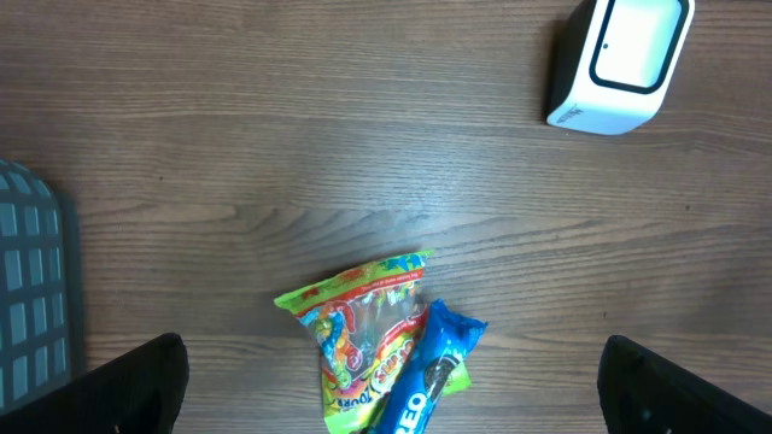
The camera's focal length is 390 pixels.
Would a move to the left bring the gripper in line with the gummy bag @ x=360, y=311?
yes
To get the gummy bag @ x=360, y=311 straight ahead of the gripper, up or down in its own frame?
down
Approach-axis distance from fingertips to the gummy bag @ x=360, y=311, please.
around 19.0 cm
